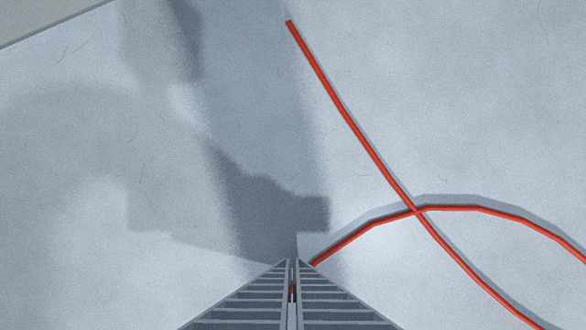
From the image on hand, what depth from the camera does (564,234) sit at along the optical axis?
160 millimetres

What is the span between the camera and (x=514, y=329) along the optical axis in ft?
0.54

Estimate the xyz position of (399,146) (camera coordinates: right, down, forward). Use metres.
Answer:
(0.064, -0.011, 0.157)

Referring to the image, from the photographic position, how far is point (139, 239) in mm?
158

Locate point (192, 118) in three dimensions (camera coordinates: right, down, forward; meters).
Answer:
(-0.059, -0.027, 0.155)

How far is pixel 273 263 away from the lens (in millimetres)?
160

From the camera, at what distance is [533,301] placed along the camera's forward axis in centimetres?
16.2

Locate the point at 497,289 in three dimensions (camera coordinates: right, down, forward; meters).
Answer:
(0.127, 0.077, 0.162)

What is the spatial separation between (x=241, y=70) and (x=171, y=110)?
0.05 meters

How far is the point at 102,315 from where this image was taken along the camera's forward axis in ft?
0.53

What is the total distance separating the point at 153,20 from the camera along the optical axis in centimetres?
15.2

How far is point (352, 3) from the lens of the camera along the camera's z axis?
15.2 centimetres

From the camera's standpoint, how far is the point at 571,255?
0.528ft
